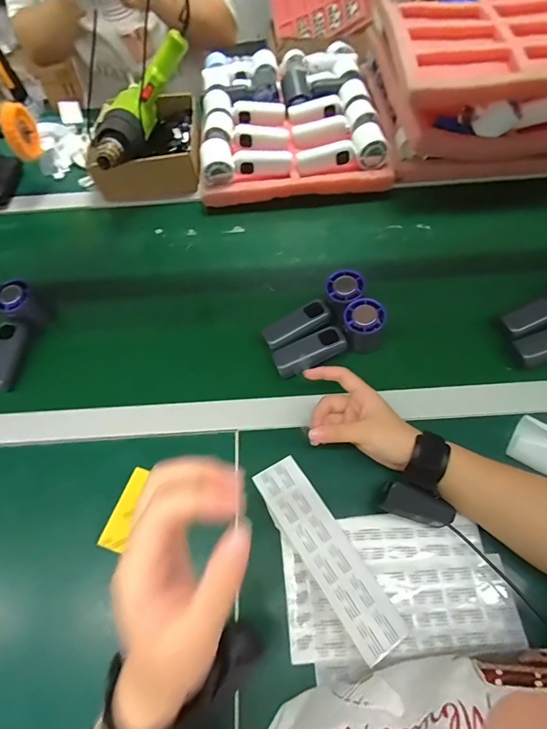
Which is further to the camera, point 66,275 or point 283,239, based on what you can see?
point 66,275

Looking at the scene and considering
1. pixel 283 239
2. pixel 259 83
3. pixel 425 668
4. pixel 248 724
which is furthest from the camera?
pixel 259 83

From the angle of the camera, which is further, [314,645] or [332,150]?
[332,150]

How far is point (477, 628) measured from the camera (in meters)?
0.361

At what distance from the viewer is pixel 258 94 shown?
73.1 cm

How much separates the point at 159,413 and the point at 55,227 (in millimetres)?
467

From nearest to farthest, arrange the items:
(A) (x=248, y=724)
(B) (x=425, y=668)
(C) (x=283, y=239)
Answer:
(B) (x=425, y=668) < (A) (x=248, y=724) < (C) (x=283, y=239)

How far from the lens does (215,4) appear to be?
33.13 inches

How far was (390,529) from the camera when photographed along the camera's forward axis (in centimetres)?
41.0

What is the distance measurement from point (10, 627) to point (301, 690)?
341mm

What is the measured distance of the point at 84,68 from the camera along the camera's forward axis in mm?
900

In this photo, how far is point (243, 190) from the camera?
0.650 m

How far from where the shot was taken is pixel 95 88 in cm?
91.3

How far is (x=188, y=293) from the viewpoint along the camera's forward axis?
2.127 feet

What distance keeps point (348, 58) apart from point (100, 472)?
0.874 metres

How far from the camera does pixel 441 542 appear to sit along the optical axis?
39.7 centimetres

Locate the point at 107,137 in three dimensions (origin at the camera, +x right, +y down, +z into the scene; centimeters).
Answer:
(-24.9, -34.0, 57.8)

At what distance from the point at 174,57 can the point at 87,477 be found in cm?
67.7

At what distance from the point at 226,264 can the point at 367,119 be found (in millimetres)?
353

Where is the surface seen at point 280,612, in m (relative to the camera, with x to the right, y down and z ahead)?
(0.007, 0.245, 0.380)

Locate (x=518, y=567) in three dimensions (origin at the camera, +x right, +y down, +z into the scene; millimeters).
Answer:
(240, 198, 377)

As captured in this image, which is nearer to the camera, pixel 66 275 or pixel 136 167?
pixel 136 167

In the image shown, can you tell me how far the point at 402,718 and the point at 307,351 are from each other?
0.352 m
